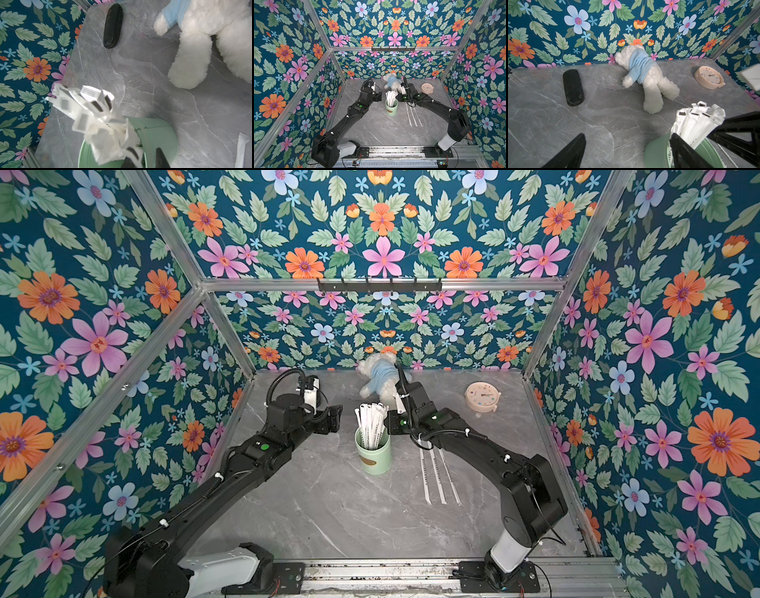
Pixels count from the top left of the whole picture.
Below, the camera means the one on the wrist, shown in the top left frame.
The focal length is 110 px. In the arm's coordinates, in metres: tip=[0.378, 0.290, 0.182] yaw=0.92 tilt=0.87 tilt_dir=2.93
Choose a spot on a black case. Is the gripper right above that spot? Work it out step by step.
Black case: at (113, 24)
Spot straight below the gripper: (150, 150)
Error right in the picture: about -0.171 m
Error up in the picture: about 0.334 m
Picture right, in the arm's axes = (cos(yaw), sin(yaw)) = (cos(0.92), sin(0.92)) = (0.606, 0.796)
Picture up, in the arm's axes = (-sin(yaw), cos(yaw)) = (-0.796, 0.606)
Move = error right * picture right + error up * picture up = -0.171 * (0.606, 0.796) + 0.334 * (-0.796, 0.606) = (-0.369, 0.066) m
Goal = tip + move = (0.378, 0.290) + (-0.369, 0.066) = (0.009, 0.356) m
Distance to move = sqrt((-0.369)^2 + 0.066^2) = 0.375 m
Lined up (within 0.02 m)? 0.375 >= 0.02, so no
